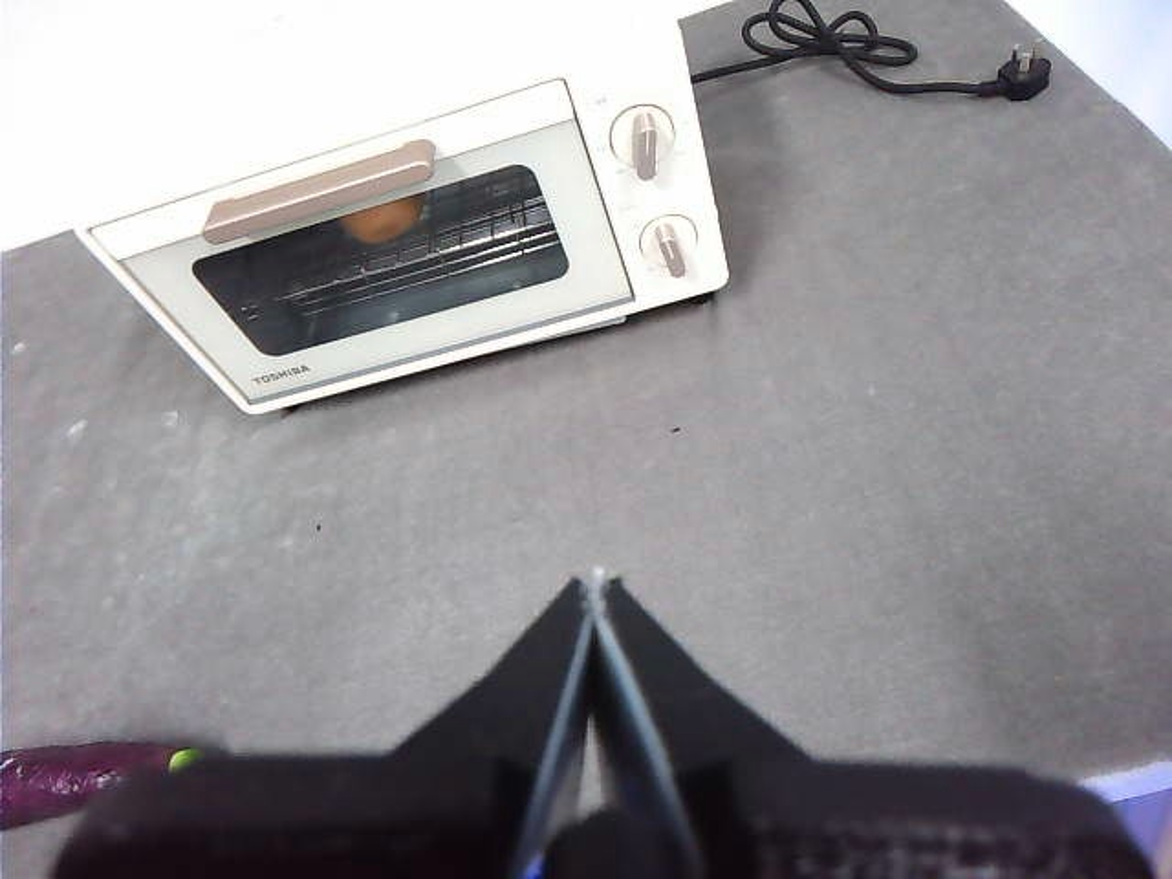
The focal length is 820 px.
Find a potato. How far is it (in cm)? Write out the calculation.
Location: (381, 222)
Endpoints: (348, 233), (422, 212)
Apparent span = sqrt((422 - 348)^2 + (233 - 212)^2) = 77 px
Real span ≈ 4.7 cm
Depth = focal length * real span / apparent span = 820 * 4.7 / 77 = 50.1 cm
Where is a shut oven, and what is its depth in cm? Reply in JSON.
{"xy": [420, 237], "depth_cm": 50.7}
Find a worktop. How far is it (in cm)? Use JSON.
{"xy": [879, 456], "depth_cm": 47.7}
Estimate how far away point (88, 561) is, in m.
0.58
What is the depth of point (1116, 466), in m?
0.43
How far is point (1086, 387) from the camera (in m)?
0.47
